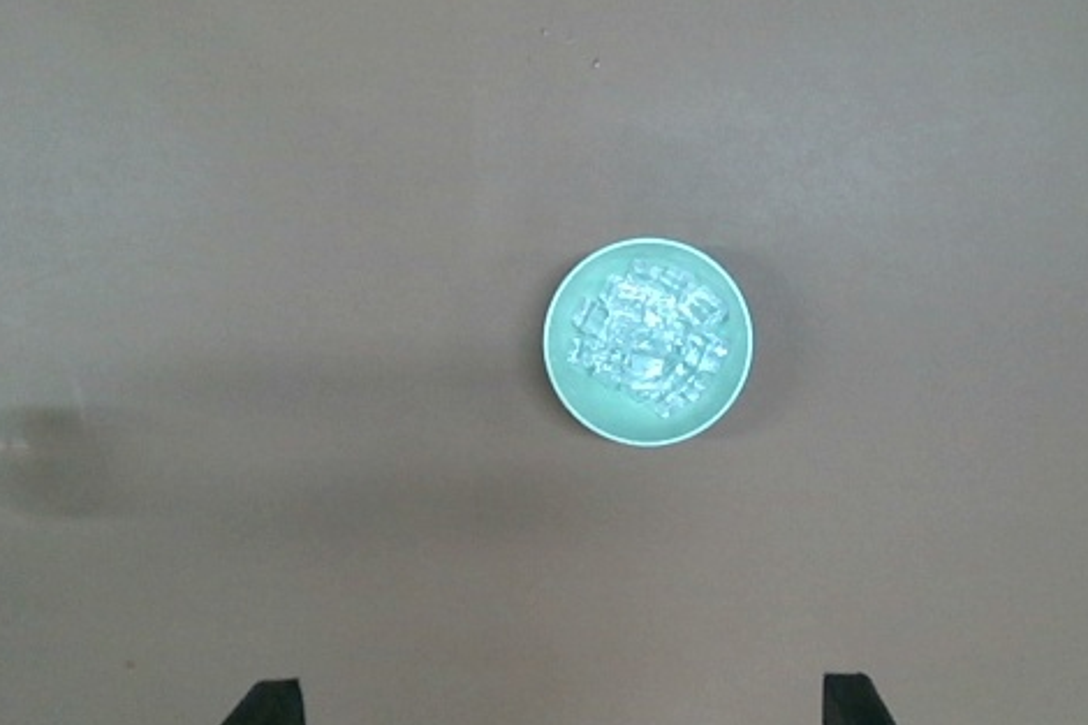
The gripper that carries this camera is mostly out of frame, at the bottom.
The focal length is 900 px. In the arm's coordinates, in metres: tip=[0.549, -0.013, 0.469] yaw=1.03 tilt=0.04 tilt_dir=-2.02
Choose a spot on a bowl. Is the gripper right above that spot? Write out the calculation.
Bowl: pixel (649, 341)
Going straight down, the gripper lands at: (627, 377)
Offset right in the picture ≈ 0.015 m
Offset up in the picture ≈ 0.023 m
Picture right, in the arm's axes = (cos(yaw), sin(yaw)) = (cos(1.03), sin(1.03)) = (0.515, 0.857)
Picture up, in the arm's axes = (-sin(yaw), cos(yaw)) = (-0.857, 0.515)
Move = offset right * picture right + offset up * picture up = 0.015 * (0.515, 0.857) + 0.023 * (-0.857, 0.515) = (-0.012, 0.025) m
Target = tip + move = (0.549, -0.013) + (-0.012, 0.025) = (0.537, 0.012) m
Length of the move = sqrt((-0.012)^2 + 0.025^2) = 0.028 m
Lined up (within 0.02 m)? 0.028 >= 0.02, so no
